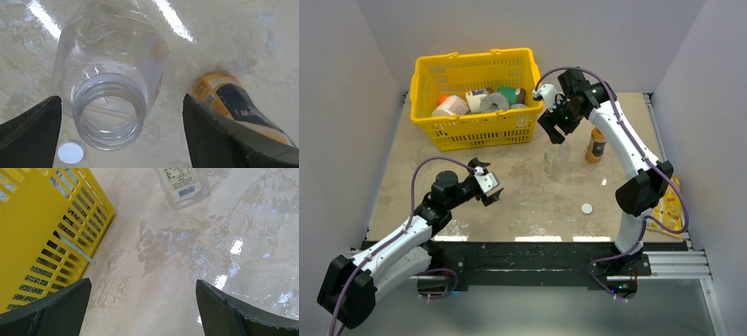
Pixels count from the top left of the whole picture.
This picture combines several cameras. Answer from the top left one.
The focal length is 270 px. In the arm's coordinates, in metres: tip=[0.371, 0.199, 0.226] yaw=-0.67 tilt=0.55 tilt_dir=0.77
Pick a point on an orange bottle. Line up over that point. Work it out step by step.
Orange bottle: at (238, 103)
Where the gripper would land: (121, 98)
Gap right in the picture ≈ 0.139 m
Gap up in the picture ≈ -0.071 m
Picture right, in the arm's axes = (cos(yaw), sin(yaw)) = (cos(-0.67), sin(-0.67)) = (0.784, -0.621)
Picture up, in the arm's axes = (-sin(yaw), cos(yaw)) = (0.621, 0.784)
Move = gap right · picture right + gap up · picture up = 0.139 · (0.784, -0.621) + (-0.071) · (0.621, 0.784) = (0.065, -0.142) m
Goal = tip + move = (0.371, 0.199) + (0.065, -0.142) = (0.436, 0.057) m
Distance to move = √(0.065² + (-0.142)²) = 0.156 m
Lined up before moving (within 0.02 m)? 0.156 ≥ 0.02, so no
